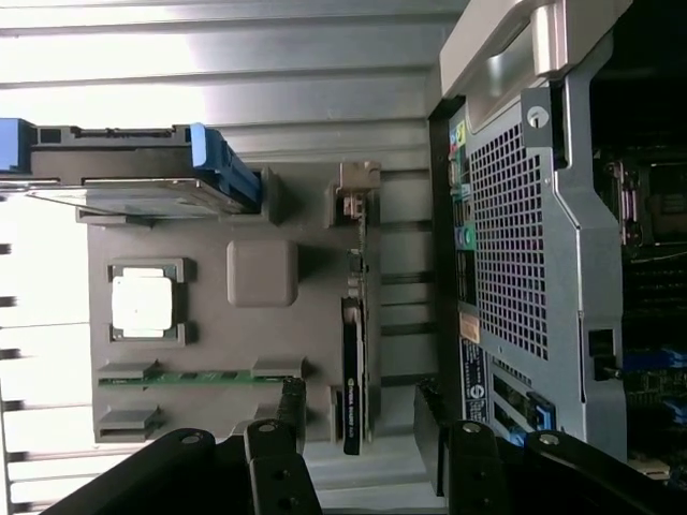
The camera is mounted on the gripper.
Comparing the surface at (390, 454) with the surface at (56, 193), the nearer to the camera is the surface at (56, 193).
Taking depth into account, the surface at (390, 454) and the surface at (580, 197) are 24.7 cm apart.
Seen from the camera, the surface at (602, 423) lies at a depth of 16.1 cm.
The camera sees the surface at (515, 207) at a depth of 21.4 cm.
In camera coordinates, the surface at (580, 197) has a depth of 17.0 cm.
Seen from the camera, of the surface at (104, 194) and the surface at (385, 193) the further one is the surface at (385, 193).
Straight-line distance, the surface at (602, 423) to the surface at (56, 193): 24.5 cm.
